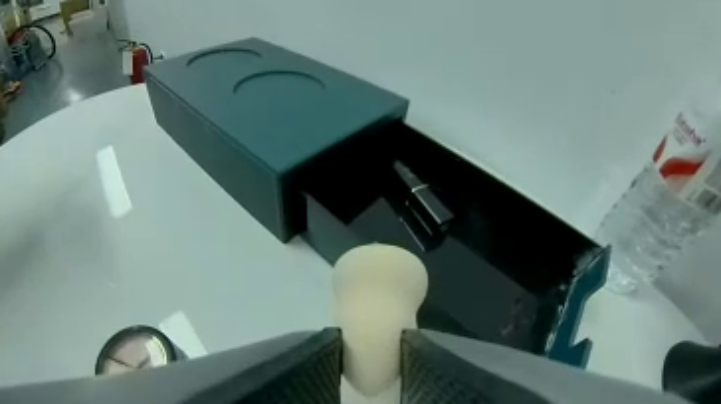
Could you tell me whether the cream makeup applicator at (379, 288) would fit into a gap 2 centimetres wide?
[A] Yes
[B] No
B
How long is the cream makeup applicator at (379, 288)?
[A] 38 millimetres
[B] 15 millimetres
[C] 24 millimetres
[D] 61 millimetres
D
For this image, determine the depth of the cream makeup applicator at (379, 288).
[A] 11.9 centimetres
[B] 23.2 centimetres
A
